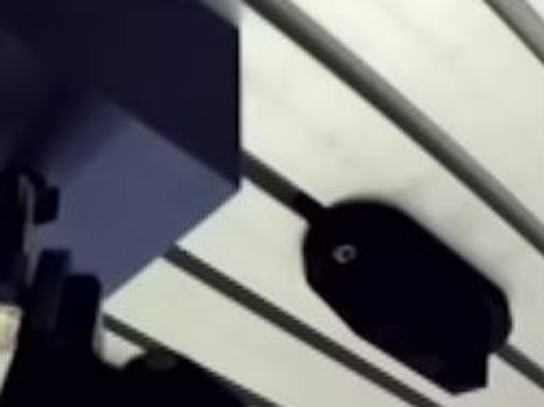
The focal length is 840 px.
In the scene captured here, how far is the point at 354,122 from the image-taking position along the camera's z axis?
0.871 ft

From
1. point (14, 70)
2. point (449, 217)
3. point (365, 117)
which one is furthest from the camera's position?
point (449, 217)

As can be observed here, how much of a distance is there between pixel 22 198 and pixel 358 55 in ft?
0.373

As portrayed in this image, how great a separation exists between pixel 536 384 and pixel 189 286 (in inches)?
6.92

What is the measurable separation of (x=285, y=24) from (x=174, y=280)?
11.4cm

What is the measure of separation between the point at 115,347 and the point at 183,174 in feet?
0.576

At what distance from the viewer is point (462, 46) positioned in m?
0.247

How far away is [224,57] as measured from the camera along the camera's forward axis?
0.729 ft

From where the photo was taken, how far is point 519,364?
36.8 cm

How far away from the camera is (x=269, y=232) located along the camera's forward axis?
29.9cm

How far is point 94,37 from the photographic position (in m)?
0.182

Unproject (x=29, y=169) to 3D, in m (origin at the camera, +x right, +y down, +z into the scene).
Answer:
(-0.055, -0.008, 0.184)

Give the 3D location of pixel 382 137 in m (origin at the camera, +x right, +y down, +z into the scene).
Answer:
(0.036, -0.021, 0.270)

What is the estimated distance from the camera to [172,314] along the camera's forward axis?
329mm

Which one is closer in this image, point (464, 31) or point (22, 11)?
point (22, 11)

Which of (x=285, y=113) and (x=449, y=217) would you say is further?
(x=449, y=217)

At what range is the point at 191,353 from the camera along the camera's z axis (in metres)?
0.347

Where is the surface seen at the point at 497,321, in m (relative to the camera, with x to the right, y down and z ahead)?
(0.089, 0.046, 0.318)

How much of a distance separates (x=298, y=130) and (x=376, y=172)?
3.2cm

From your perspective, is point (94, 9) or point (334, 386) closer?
point (94, 9)

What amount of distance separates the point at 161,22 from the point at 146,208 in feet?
0.163

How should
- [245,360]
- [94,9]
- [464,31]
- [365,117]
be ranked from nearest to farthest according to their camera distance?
[94,9]
[464,31]
[365,117]
[245,360]

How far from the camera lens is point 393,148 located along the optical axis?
273 millimetres
